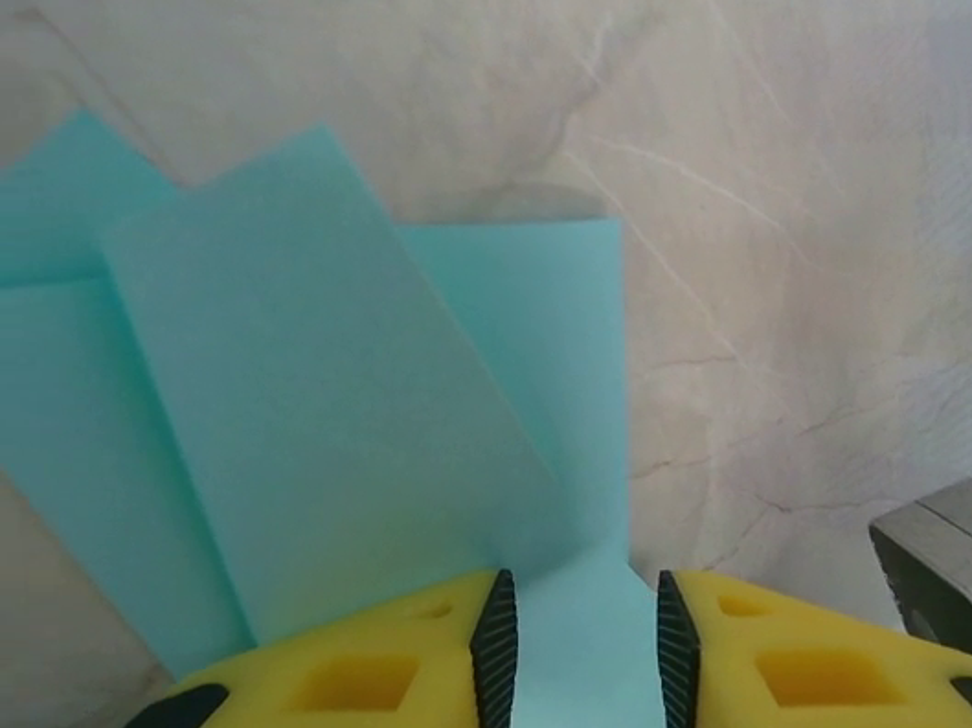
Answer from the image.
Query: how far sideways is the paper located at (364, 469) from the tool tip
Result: The horizontal offset in the image from the tool tip to the paper located at (364, 469) is 2.5cm to the left.
